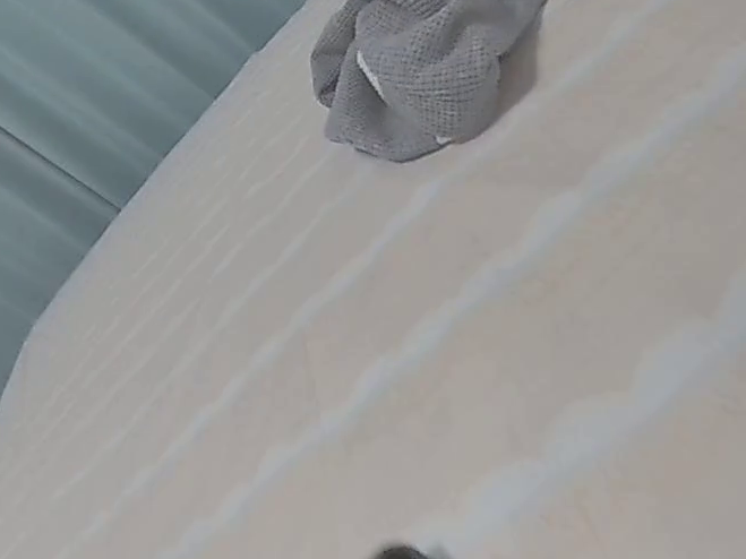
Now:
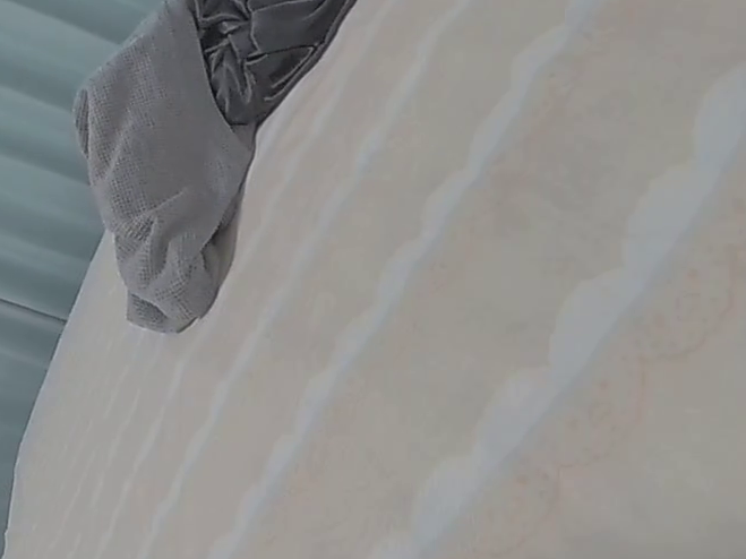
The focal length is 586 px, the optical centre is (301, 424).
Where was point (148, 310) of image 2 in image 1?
[374, 120]
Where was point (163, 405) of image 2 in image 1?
[375, 240]
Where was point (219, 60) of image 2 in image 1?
out of view
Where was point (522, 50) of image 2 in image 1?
out of view
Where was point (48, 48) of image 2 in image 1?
out of view
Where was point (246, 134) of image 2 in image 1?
out of view
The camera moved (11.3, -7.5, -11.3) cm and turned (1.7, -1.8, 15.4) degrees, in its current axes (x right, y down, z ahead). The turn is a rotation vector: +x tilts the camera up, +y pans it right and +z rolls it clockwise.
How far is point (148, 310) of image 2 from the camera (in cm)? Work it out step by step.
In image 1: (374, 120)
Lens distortion: too large to triangulate
Depth by eye ≈ 41.1 cm
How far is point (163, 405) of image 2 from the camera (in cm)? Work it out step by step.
In image 1: (375, 240)
Lens distortion: small
With the camera's turn undone = (375, 240) rotated by (-1.7, 1.8, -15.4) degrees = (344, 243)
Shift in x = 344 - 163 = 181 px
Pixels from centre = 344 - 301 = 43 px
Depth = (focal length · move right - pixels from centre · move ahead) / shift = (586 · 11.3 - 43 · (-11.3)) / 181 = (6621.8 - (-485.9)) / 181 = 7107.7 / 181 = 39.3 cm
